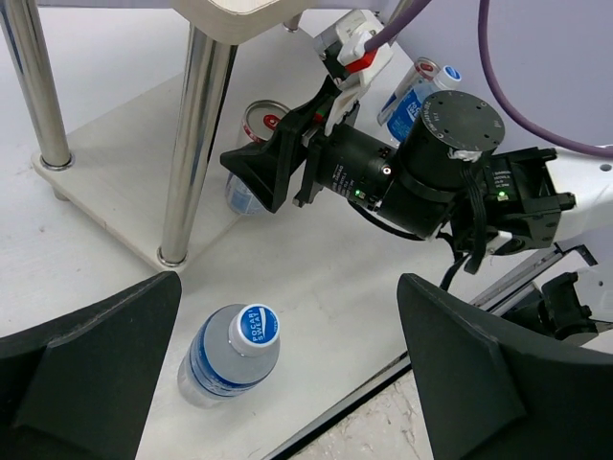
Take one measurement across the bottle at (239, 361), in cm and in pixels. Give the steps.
Real size ≈ 5.8 cm
Opposite edges: (197, 333), (264, 378)
Apparent size = √((264 - 197)² + (378 - 333)²) = 81 px
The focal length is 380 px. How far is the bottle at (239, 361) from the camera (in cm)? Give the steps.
Depth = focal length · real size / apparent size = 380 · 5.8 / 81 = 27.2 cm
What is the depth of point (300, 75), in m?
0.595
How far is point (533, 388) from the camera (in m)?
0.062
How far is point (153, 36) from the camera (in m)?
0.615
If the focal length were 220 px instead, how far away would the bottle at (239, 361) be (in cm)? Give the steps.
Depth = focal length · real size / apparent size = 220 · 5.8 / 81 = 15.8 cm
